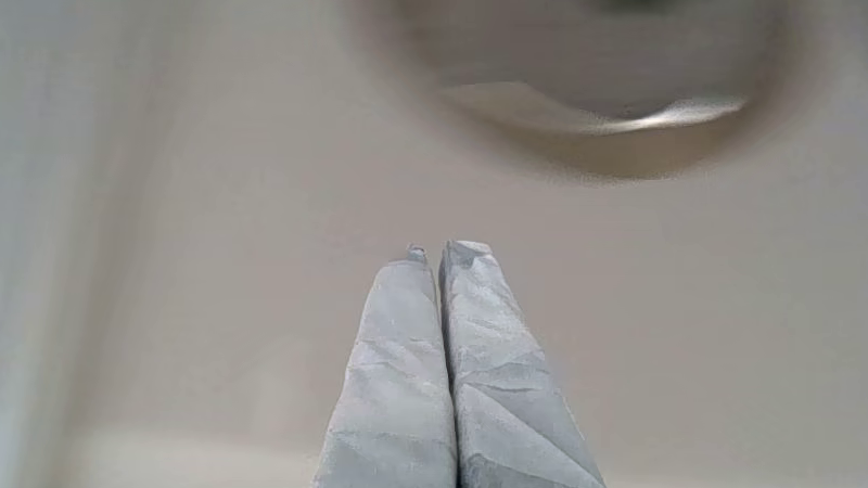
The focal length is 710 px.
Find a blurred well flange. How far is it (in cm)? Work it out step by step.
Position in the image: (578, 145)
Opposite edges: (404, 45), (784, 45)
Span in pixels = 784 - 404 = 380 px
Real span ~ 25.3 cm
Depth = focal length * real span / span in pixels = 710 * 25.3 / 380 = 47.3 cm
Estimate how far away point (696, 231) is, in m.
0.42
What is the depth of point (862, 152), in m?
0.44
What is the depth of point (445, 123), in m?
0.44
